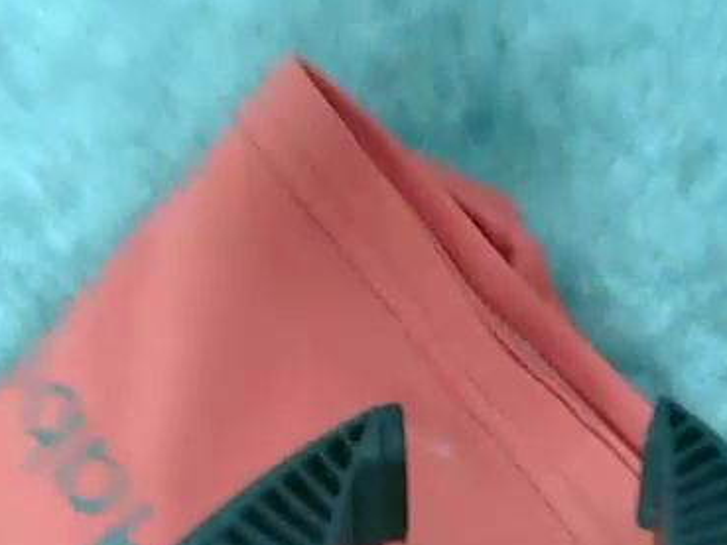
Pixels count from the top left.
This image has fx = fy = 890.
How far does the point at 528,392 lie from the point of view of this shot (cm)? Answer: The depth is 19.1 cm.
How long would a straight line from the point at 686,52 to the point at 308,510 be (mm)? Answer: It comes to 149 mm.
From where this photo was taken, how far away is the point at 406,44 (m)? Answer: Its depth is about 0.213 m.
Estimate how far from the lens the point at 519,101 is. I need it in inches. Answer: I'd estimate 8.2 in.
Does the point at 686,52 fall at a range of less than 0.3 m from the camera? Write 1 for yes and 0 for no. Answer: 1
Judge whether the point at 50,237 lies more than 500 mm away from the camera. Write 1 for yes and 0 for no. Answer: 0
